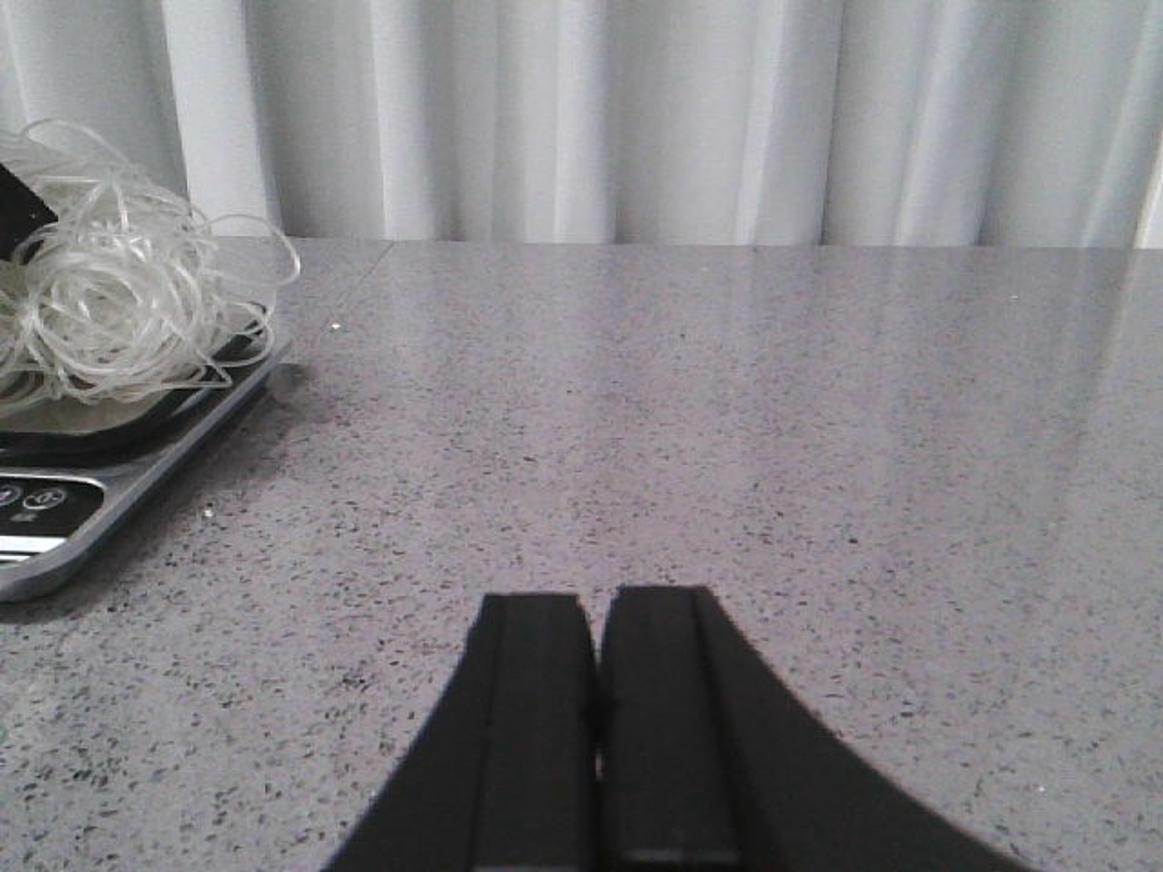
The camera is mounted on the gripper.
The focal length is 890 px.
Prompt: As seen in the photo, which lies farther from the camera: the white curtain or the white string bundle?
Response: The white curtain.

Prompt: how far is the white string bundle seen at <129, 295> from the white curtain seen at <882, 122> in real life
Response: 53.9 centimeters.

